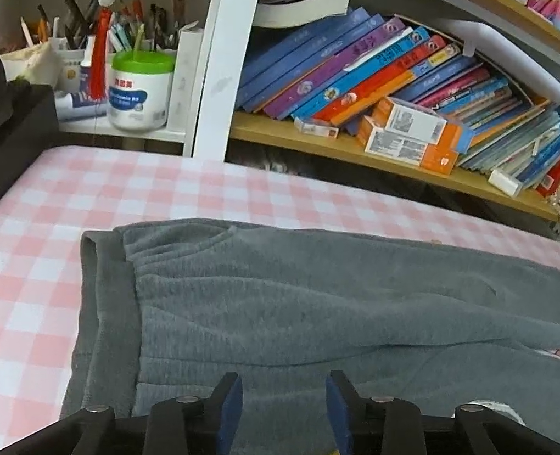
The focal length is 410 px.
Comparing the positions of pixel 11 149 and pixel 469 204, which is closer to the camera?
pixel 11 149

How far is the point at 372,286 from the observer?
0.345m

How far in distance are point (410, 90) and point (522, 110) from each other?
0.208m

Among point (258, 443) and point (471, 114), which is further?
point (471, 114)

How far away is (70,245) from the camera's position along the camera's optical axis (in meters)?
0.312

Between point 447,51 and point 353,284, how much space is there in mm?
419

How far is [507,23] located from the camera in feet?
1.771

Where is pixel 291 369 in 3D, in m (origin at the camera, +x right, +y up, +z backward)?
(0.007, -0.087, -0.242)

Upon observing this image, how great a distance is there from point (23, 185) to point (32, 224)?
0.256 feet

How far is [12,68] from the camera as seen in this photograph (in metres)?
0.449

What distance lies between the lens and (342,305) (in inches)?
10.90

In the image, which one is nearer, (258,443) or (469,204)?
(258,443)

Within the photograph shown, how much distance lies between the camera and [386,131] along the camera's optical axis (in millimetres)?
536

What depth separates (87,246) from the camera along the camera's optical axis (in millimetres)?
284

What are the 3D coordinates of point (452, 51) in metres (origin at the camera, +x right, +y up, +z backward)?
(0.254, 0.271, -0.537)

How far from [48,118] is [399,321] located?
46.3 centimetres

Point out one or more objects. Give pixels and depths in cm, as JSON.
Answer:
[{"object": "pink checked table", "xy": [11, 288], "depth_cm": 25.5}]

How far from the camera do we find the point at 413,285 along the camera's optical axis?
0.364m
